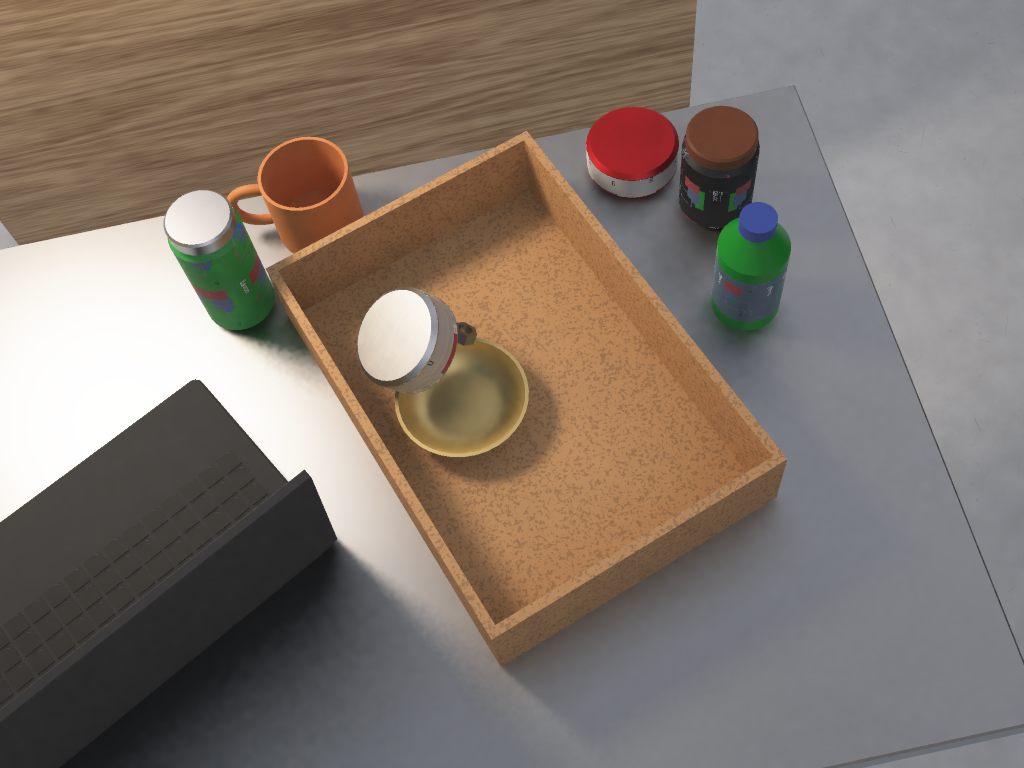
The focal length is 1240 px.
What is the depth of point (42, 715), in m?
0.817
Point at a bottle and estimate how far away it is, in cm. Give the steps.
Pixel: (750, 268)
Endpoints: (715, 259), (785, 273)
Span in pixels = sqrt((785 - 715)^2 + (273 - 259)^2) = 71 px
Physical span ≈ 5.7 cm
Distance from the camera = focal length * physical span / span in pixels = 1240 * 5.7 / 71 = 99.5 cm
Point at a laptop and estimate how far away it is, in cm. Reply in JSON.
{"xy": [123, 554], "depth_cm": 101.0}
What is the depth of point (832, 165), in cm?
205.2
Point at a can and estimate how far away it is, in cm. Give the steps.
Pixel: (632, 152)
Endpoints: (632, 107), (632, 197)
Span in pixels = 197 - 107 = 90 px
Physical span ≈ 8.7 cm
Distance from the camera = focal length * physical span / span in pixels = 1240 * 8.7 / 90 = 119.9 cm
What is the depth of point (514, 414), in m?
1.036
